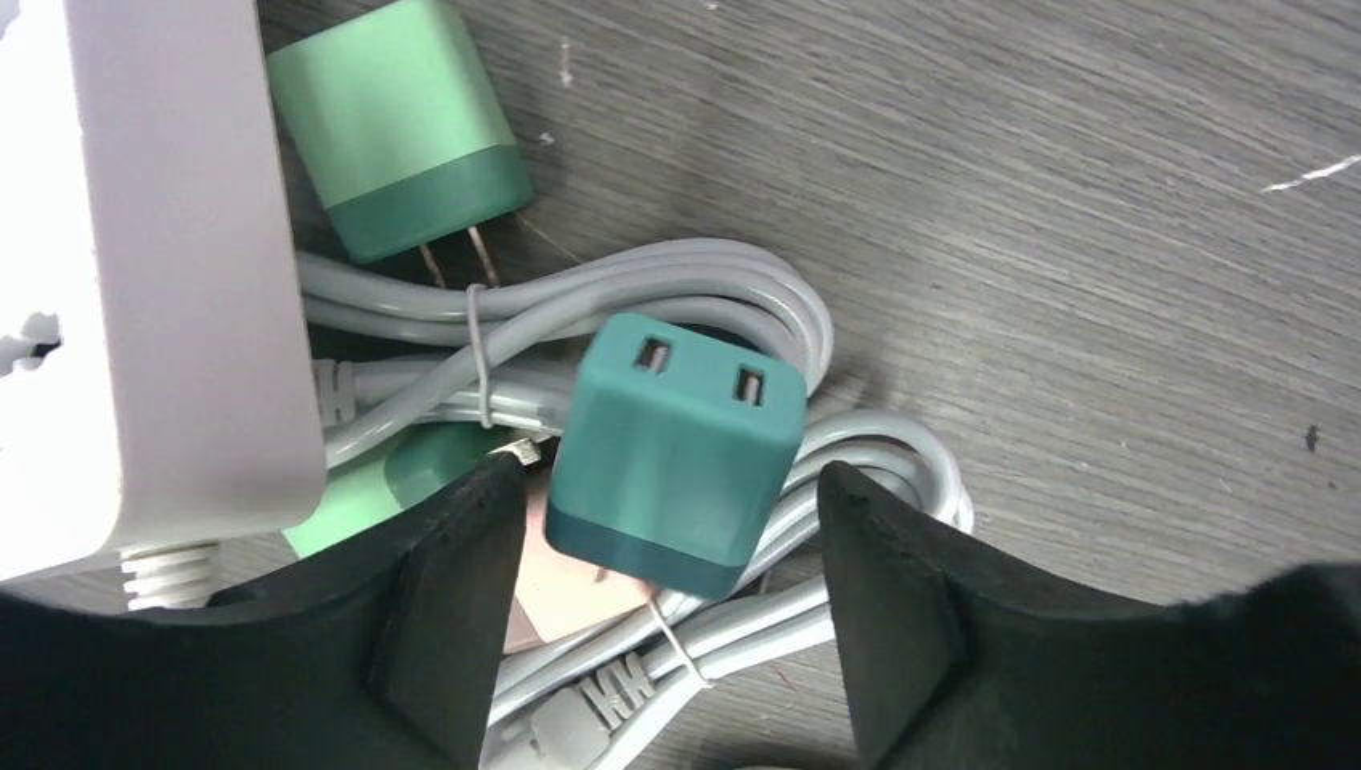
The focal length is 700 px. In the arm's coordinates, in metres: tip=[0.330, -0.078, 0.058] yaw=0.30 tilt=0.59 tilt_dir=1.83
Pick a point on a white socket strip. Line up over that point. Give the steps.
White socket strip: at (159, 273)
Spot straight below the gripper: (668, 472)
Error right in the image: about -0.071 m
Error up in the image: about 0.048 m
Image right, in the arm's axes = (cos(yaw), sin(yaw)) = (cos(0.30), sin(0.30)) = (0.955, 0.296)
Image up, in the arm's axes = (-sin(yaw), cos(yaw)) = (-0.296, 0.955)
Move = error right * image right + error up * image up = -0.071 * (0.955, 0.296) + 0.048 * (-0.296, 0.955) = (-0.082, 0.025) m
Target = tip + move = (0.330, -0.078) + (-0.082, 0.025) = (0.248, -0.053) m
Distance to move = sqrt((-0.082)^2 + 0.025^2) = 0.086 m
Already lined up (within 0.02 m)? 0.086 >= 0.02, so no
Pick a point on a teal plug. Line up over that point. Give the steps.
Teal plug: at (674, 451)
Spot straight below the gripper: (668, 472)
Error right in the image: about 0.001 m
Error up in the image: about 0.013 m
Image right, in the arm's axes = (cos(yaw), sin(yaw)) = (cos(0.30), sin(0.30)) = (0.955, 0.296)
Image up, in the arm's axes = (-sin(yaw), cos(yaw)) = (-0.296, 0.955)
Move = error right * image right + error up * image up = 0.001 * (0.955, 0.296) + 0.013 * (-0.296, 0.955) = (-0.003, 0.013) m
Target = tip + move = (0.330, -0.078) + (-0.003, 0.013) = (0.327, -0.065) m
Distance to move = sqrt((-0.003)^2 + 0.013^2) = 0.013 m
Already lined up (within 0.02 m)? 0.013 < 0.02, so yes
